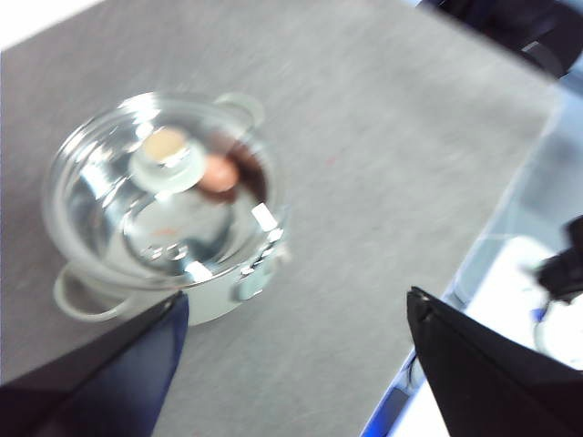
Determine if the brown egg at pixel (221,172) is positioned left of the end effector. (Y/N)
Y
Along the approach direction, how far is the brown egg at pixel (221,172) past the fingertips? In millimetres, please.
392
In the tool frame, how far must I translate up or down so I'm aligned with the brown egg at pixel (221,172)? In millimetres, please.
down by 55
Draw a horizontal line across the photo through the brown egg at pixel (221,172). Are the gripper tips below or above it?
below
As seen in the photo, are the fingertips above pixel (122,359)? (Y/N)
Y
